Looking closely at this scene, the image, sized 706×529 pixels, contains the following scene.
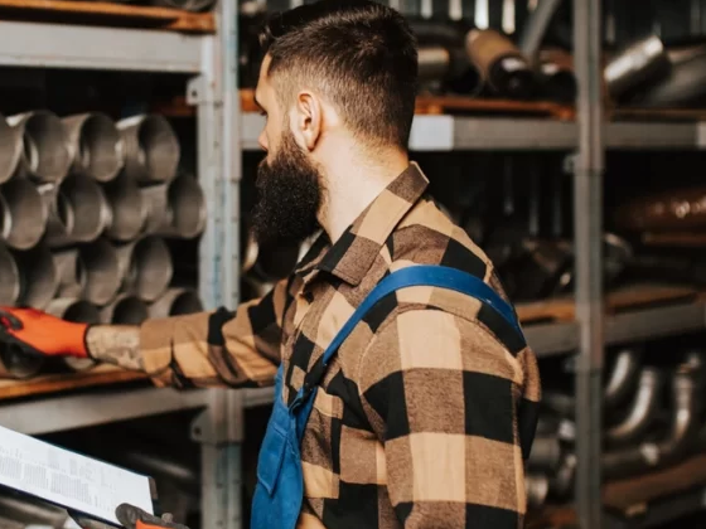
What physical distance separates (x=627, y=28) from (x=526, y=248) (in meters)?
1.75

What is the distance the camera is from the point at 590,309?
3.55 meters

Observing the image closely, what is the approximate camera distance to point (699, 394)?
4140 mm

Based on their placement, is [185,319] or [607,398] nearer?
[185,319]

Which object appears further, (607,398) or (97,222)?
(607,398)

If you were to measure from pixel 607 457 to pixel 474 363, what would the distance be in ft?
8.16

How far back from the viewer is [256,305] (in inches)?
88.1

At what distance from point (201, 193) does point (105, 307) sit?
33 cm

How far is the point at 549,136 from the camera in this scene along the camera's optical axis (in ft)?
11.1

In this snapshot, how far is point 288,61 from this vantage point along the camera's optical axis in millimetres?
1756

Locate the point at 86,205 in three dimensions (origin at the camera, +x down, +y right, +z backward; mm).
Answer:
(-122, -553, -2445)

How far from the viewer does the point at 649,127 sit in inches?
147

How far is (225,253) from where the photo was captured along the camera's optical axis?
2.57 m

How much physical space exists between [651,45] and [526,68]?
2.39 ft

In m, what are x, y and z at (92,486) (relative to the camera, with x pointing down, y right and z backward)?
(0.31, -0.37, -1.66)

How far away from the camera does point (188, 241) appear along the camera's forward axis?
290cm

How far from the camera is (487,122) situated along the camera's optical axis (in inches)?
125

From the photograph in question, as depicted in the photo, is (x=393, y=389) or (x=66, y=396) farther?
(x=66, y=396)

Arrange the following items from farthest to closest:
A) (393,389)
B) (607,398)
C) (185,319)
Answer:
1. (607,398)
2. (185,319)
3. (393,389)

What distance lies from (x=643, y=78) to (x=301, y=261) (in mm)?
2161

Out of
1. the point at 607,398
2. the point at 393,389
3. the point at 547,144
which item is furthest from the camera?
the point at 607,398

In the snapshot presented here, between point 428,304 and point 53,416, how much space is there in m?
1.11

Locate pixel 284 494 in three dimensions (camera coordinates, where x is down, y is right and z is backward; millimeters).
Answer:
(333, -99, -1727)
